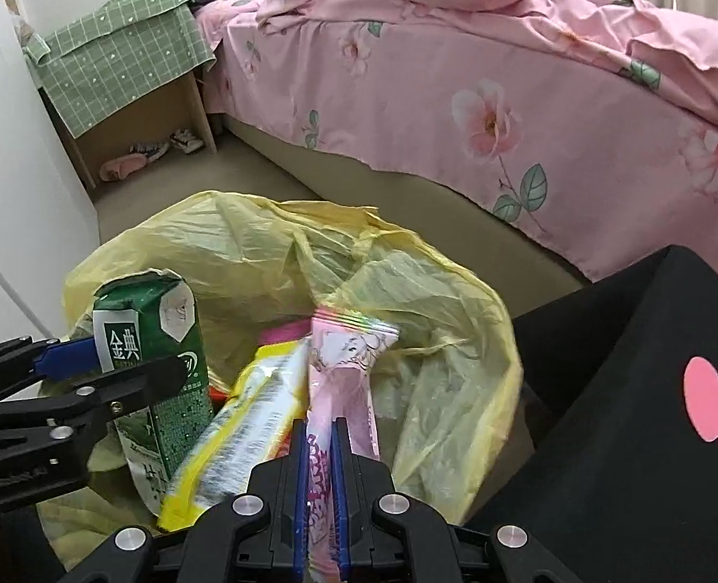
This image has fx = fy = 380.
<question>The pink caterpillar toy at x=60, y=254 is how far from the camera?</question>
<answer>I don't see the pink caterpillar toy anywhere in the frame.</answer>
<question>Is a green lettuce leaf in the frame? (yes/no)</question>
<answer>no</answer>
